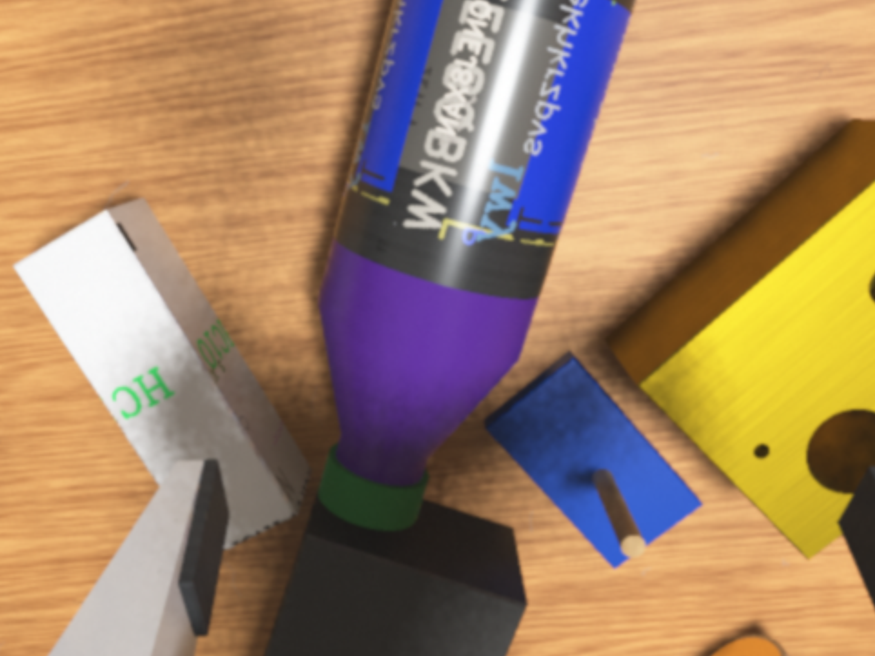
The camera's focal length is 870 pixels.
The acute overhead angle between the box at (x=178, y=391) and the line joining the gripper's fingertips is 61°.
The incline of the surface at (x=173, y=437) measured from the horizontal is 0°.
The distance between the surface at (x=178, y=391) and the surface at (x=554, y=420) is 113 mm.
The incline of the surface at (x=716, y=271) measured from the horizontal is 90°.
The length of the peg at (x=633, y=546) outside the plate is 44 mm.
